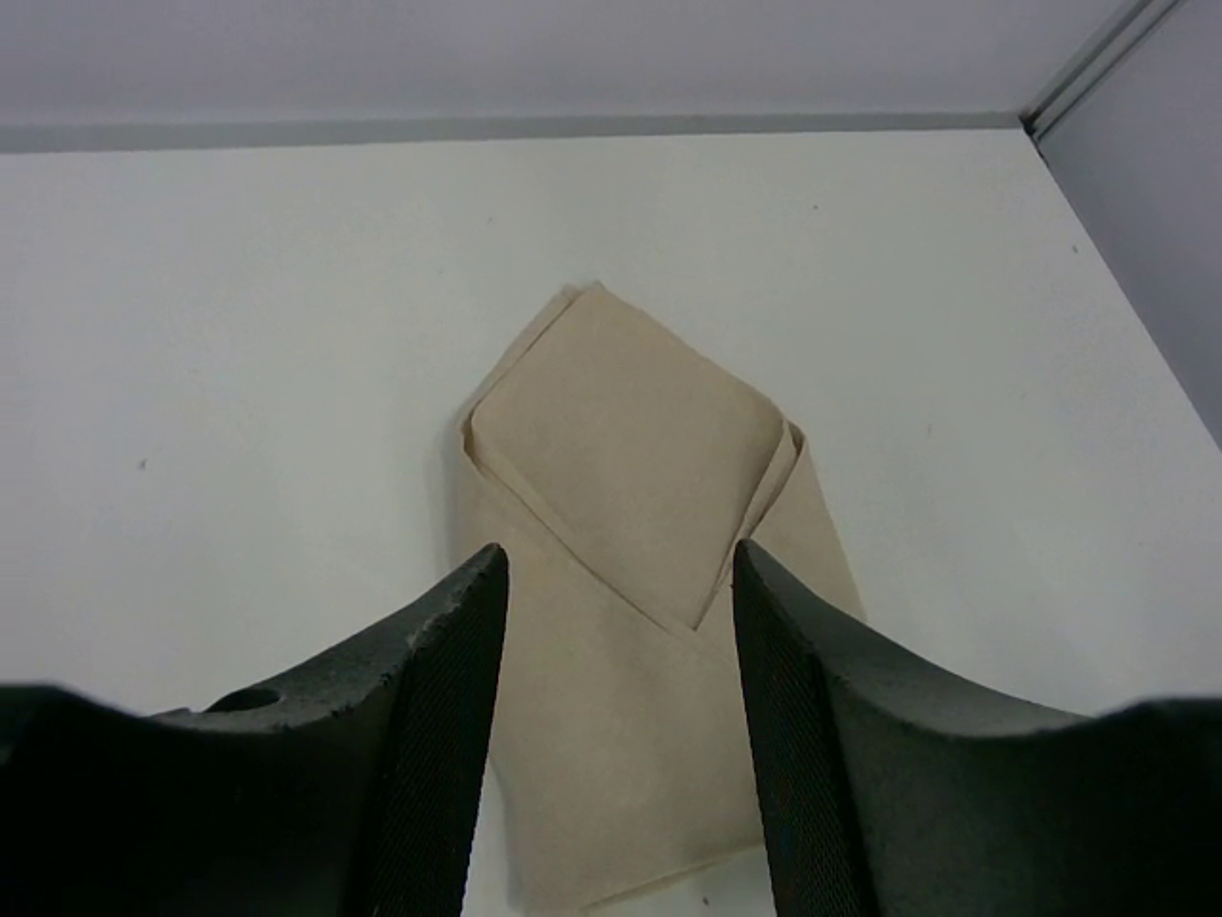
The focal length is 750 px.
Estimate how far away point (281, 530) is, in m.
0.384
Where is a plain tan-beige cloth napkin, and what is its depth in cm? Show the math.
Pixel: (621, 459)
Edge pixels: (620, 302), (702, 866)
Size in pixels = √((702 - 620)² + (866 - 302)²) = 570 px
Actual size ≈ 33.6 cm
Distance from the camera = focal length × actual size / size in pixels = 750 × 33.6 / 570 = 44.2 cm
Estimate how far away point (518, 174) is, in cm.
52.3
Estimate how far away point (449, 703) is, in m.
0.100
